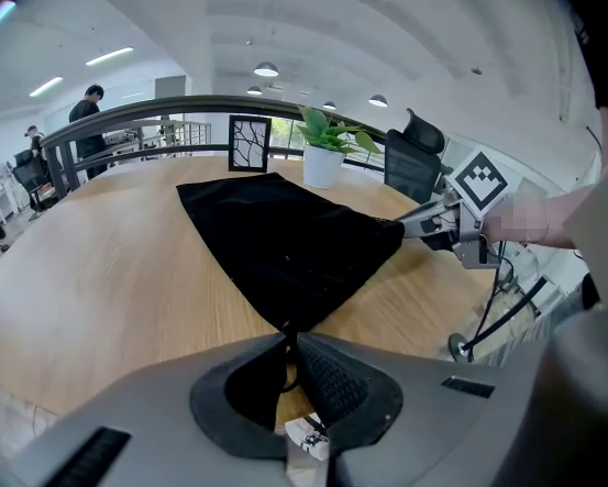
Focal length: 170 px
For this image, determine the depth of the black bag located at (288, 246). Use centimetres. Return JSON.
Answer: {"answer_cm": 18.7}
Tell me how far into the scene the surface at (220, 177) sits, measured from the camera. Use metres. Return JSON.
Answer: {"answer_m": 0.373}
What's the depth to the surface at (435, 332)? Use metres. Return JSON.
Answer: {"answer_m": 0.137}
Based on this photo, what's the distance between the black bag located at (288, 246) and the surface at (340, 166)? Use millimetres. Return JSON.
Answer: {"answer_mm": 317}
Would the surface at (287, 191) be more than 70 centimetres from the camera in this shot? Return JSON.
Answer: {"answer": false}
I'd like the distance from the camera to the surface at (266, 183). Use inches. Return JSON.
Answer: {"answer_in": 14.1}
